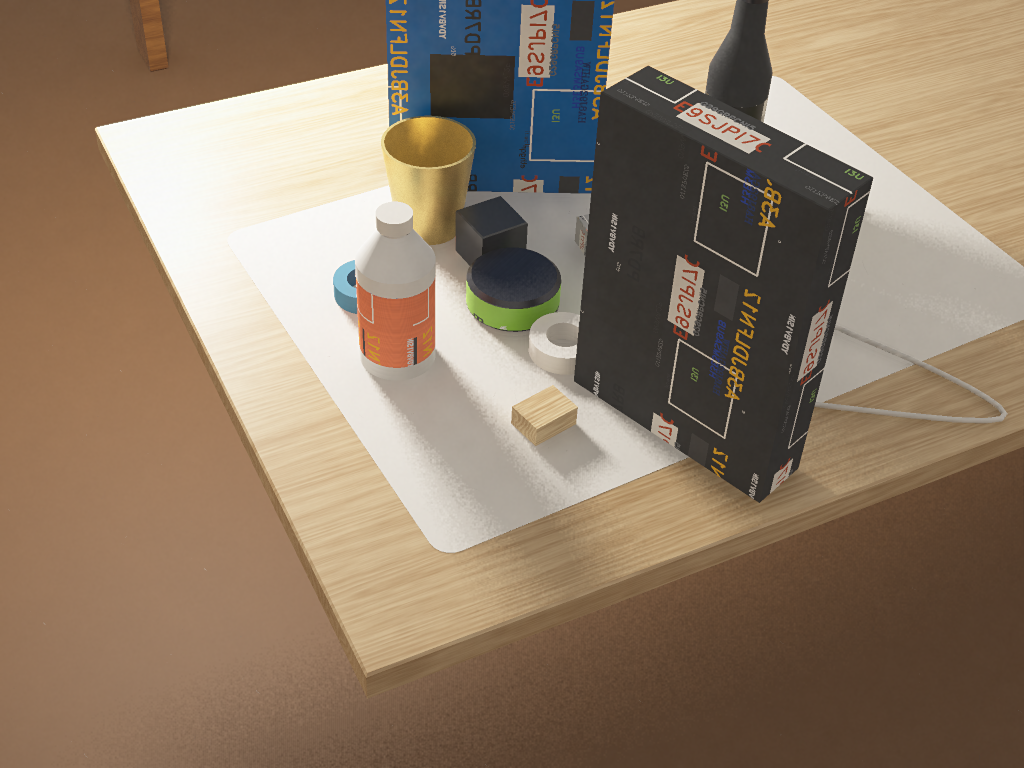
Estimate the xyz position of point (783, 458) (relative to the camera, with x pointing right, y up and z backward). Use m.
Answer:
(0.213, -0.058, -1.107)

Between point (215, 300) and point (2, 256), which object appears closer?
point (215, 300)

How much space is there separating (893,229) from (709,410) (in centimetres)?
39.9

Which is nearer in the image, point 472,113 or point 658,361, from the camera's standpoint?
point 658,361

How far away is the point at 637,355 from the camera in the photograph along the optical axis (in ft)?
3.720

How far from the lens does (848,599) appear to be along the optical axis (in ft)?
6.056

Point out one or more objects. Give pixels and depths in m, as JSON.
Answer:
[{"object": "cup", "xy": [429, 184], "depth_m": 1.282}]

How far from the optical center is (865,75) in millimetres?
1599

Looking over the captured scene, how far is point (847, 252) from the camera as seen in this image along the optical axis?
98.4 cm

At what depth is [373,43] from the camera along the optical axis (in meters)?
2.823

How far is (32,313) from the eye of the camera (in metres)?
2.194

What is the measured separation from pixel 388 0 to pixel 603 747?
35.51 inches

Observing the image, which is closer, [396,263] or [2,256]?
[396,263]

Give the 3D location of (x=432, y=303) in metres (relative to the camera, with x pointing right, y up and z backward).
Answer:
(-0.066, 0.067, -1.174)

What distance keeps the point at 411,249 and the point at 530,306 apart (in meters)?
0.146

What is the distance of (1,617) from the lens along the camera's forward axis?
5.822 ft

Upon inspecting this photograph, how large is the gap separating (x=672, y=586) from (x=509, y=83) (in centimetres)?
78.9

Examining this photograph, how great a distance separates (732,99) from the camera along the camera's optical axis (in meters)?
1.322
